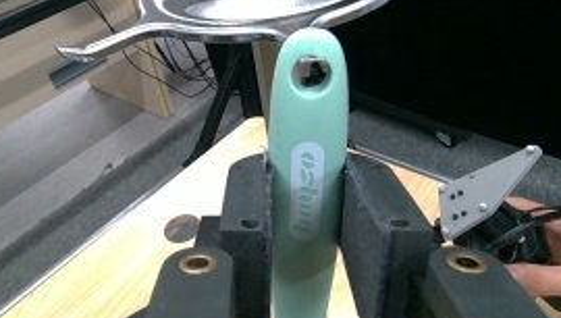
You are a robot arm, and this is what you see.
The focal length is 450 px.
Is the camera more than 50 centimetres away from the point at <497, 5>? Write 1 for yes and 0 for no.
1

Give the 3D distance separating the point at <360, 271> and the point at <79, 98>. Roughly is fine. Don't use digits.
two hundred thirty centimetres

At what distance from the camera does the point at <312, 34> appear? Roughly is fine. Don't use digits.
nine centimetres

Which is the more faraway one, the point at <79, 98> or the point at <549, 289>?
the point at <79, 98>

